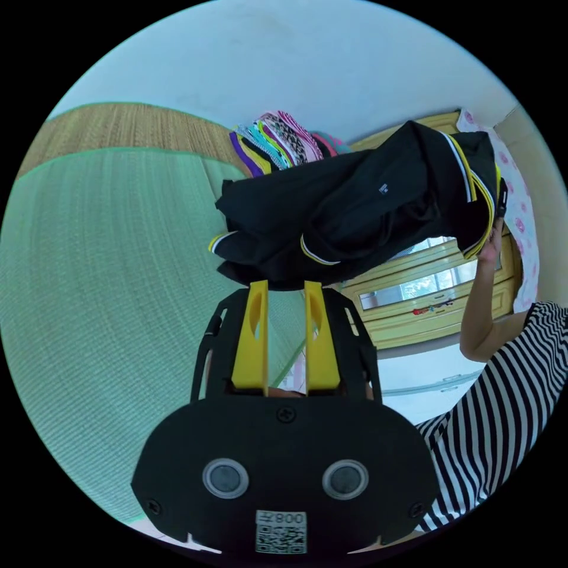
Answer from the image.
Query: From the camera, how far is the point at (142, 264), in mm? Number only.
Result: 224
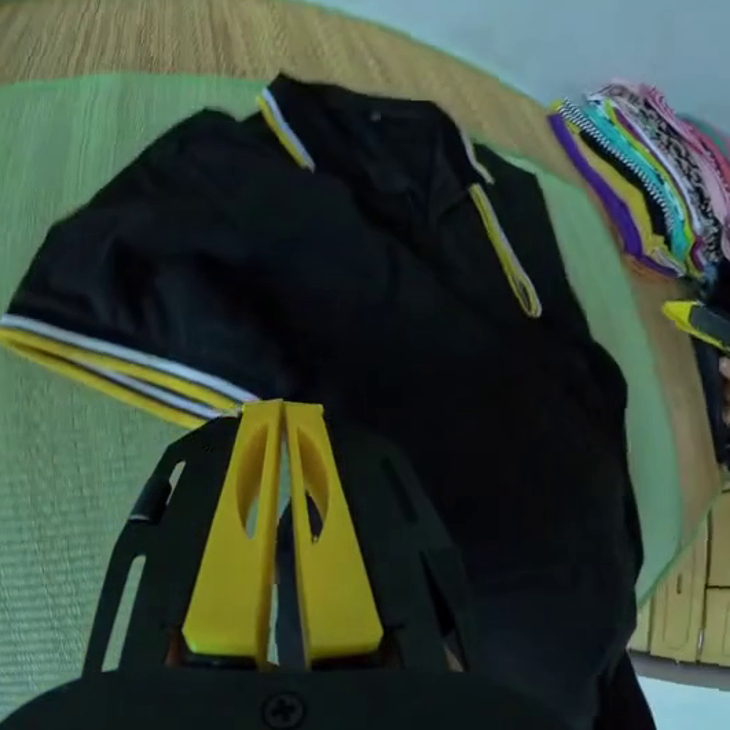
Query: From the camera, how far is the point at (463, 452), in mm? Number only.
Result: 321
